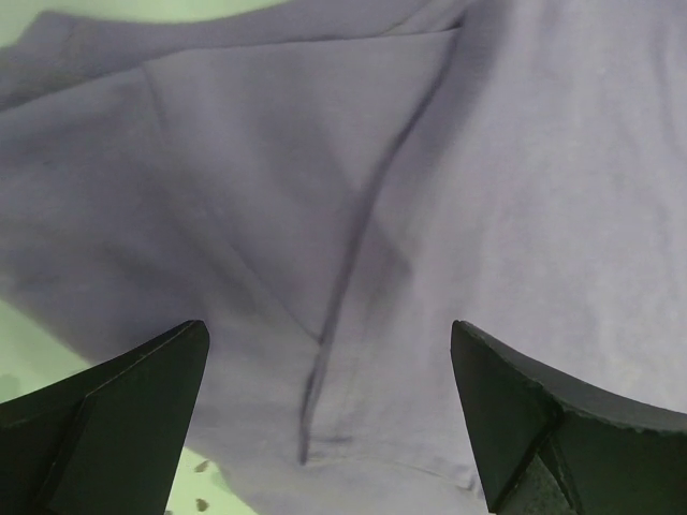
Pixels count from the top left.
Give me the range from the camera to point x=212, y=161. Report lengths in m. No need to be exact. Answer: 0.15 m
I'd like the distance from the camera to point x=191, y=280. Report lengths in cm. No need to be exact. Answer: 16 cm
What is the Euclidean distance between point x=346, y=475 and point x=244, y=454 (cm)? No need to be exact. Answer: 5 cm
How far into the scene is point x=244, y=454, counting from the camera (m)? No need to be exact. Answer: 0.19 m
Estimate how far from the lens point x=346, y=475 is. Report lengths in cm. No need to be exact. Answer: 21 cm
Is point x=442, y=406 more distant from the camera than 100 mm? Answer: Yes
